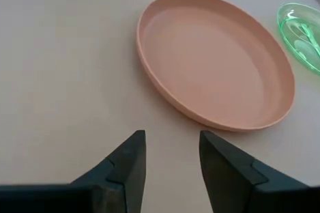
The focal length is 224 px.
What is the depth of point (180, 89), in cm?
22.1
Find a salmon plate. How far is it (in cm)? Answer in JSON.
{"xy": [215, 58], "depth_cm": 25.7}
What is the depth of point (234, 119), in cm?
22.2
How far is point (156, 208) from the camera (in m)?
0.162
